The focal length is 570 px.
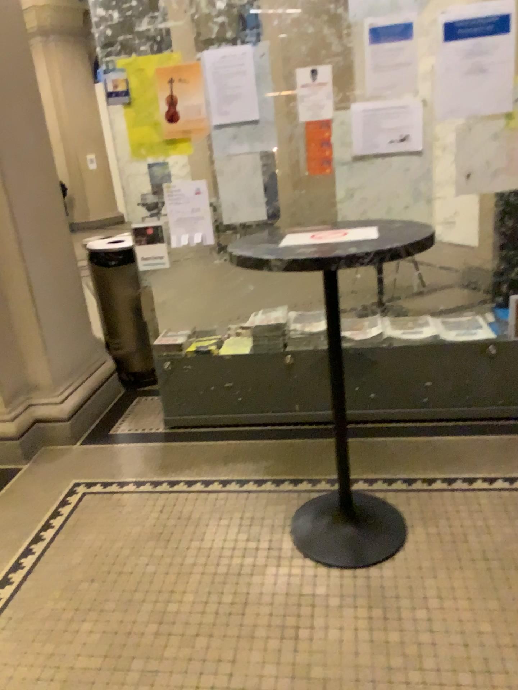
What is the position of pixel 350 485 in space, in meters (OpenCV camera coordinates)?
(0.39, 0.63, 2.41)

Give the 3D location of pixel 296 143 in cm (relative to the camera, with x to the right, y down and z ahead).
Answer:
(17, -87, 253)

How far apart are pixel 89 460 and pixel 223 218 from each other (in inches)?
54.3

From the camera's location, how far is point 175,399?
10.0 ft

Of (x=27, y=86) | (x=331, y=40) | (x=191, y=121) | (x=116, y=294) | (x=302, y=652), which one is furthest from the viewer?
(x=116, y=294)

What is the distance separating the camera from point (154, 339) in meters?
2.97

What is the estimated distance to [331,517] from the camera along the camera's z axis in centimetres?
221

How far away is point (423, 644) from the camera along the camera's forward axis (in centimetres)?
164

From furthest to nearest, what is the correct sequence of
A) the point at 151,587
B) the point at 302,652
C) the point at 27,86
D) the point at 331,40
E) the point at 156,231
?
the point at 27,86 → the point at 156,231 → the point at 331,40 → the point at 151,587 → the point at 302,652

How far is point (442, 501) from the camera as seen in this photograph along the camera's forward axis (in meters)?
2.26

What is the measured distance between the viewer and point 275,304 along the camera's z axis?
9.31 ft

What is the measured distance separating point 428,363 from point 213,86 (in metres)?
1.64

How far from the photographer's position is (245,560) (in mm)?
2049

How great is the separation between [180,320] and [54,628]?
1502 millimetres

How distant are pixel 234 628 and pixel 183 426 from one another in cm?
141

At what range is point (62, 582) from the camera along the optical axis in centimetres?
203

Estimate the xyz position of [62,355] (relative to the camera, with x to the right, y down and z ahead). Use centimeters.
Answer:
(-111, 10, 322)

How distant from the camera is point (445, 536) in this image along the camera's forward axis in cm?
206

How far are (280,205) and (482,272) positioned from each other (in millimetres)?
978

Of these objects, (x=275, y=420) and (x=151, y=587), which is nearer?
(x=151, y=587)

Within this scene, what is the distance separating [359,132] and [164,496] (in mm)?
1799

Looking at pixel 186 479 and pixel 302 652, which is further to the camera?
pixel 186 479

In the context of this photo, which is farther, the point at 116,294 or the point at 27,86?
the point at 116,294
